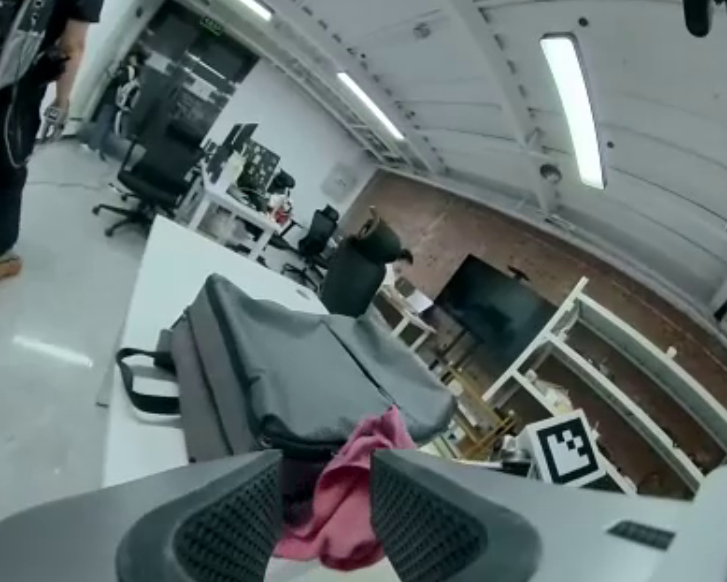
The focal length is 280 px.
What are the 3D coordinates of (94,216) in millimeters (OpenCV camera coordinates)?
(-2208, -687, 1726)

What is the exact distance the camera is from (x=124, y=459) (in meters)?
0.167

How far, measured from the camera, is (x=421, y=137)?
13.626 feet

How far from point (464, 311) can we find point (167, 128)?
352.6 centimetres

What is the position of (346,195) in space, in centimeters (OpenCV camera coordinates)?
(-30.5, -187.7, 544.8)

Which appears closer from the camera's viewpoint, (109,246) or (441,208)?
(109,246)

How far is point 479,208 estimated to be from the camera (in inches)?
156.07

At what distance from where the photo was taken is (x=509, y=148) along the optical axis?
2.782 meters

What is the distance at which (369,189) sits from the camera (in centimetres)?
580.2

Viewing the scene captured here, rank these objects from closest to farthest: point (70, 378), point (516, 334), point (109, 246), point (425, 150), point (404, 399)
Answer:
point (404, 399)
point (70, 378)
point (109, 246)
point (516, 334)
point (425, 150)

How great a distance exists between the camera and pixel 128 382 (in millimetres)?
207

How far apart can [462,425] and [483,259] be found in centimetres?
222.4

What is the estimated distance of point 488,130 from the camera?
2955mm

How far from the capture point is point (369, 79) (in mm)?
3331

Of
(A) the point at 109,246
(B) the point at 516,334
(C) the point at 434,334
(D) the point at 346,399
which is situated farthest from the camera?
(C) the point at 434,334

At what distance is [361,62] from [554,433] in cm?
426.4

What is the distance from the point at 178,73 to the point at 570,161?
542.4 centimetres

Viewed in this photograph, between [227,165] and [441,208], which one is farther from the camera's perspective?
[441,208]

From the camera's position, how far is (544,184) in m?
2.818

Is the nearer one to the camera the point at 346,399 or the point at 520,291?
the point at 346,399

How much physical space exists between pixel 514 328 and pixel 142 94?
6.012 meters

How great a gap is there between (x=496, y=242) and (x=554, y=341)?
5.835 ft

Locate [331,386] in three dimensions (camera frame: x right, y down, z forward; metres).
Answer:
(-0.039, 0.121, 0.344)
